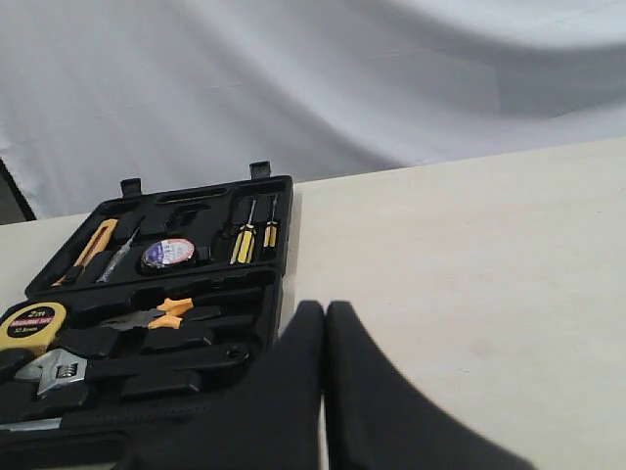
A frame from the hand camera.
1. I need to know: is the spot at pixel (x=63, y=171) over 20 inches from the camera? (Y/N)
Y
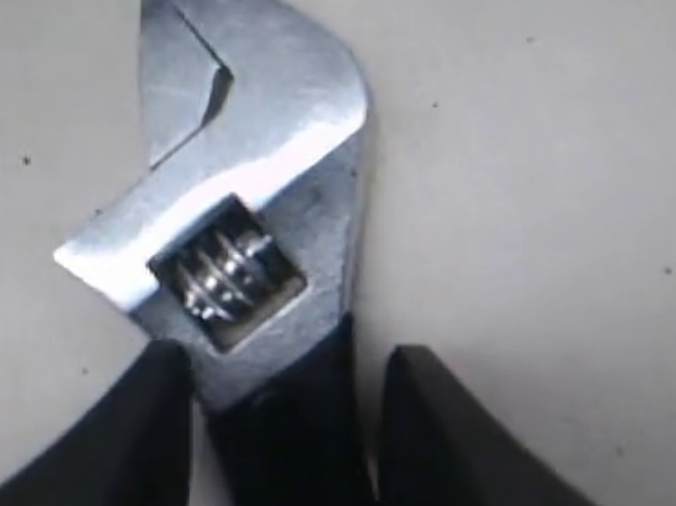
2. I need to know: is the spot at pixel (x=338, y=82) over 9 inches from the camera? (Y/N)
N
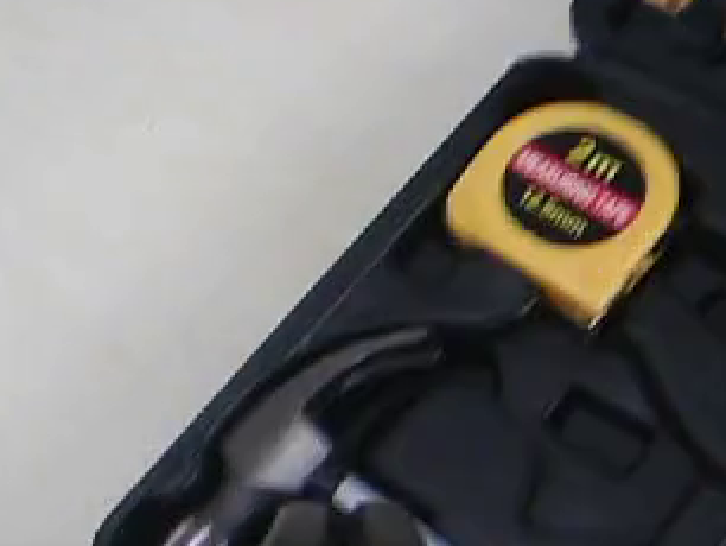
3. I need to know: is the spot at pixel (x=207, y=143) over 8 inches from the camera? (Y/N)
Y
